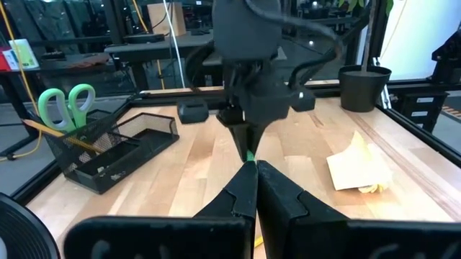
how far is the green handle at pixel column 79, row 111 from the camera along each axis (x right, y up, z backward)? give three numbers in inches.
(-9.4, 1.3, -14.2)
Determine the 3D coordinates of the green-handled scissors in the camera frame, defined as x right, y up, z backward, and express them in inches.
(-10.3, 0.3, -14.3)
